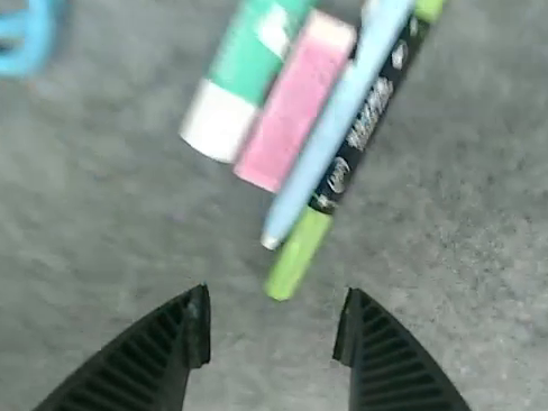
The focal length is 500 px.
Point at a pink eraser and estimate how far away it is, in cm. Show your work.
Location: (326, 42)
Opposite edges: (253, 183), (337, 19)
Size in the image = sqrt((337 - 253)^2 + (183 - 19)^2) = 184 px
Actual size: about 6.0 cm
Distance from the camera = focal length * actual size / size in the image = 500 * 6.0 / 184 = 16.3 cm
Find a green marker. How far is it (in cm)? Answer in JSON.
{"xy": [298, 252], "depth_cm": 19.7}
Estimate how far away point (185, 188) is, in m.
0.194
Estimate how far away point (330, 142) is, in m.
0.181
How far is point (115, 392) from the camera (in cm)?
9.4
